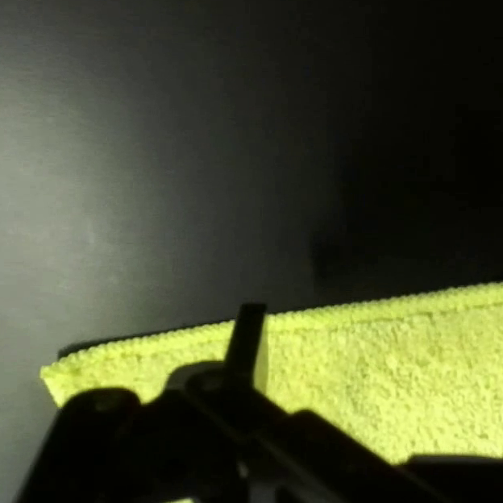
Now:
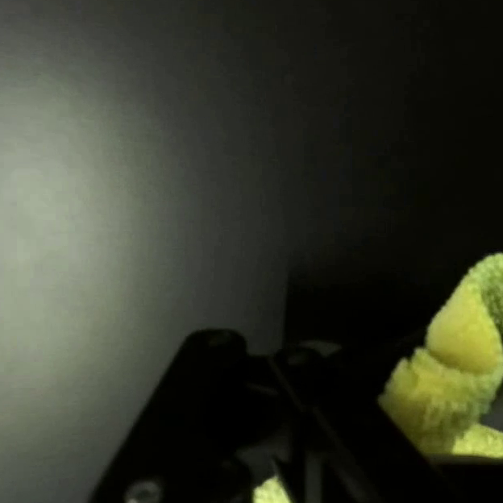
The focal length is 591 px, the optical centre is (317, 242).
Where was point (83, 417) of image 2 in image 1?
out of view
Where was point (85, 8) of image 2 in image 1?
out of view
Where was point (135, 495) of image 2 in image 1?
on the gripper
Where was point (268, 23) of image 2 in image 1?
out of view
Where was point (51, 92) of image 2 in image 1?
out of view
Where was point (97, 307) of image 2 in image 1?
out of view
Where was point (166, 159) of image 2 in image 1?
out of view
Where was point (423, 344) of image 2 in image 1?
on the gripper
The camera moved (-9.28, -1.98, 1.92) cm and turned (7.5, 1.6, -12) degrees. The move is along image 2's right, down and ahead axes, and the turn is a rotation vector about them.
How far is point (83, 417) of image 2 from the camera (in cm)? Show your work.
Same point in image 1: out of view, so can't triangulate
Depth ≈ 17.7 cm
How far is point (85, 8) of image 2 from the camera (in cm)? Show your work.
Same point in image 1: out of view, so can't triangulate
Depth ≈ 14.9 cm
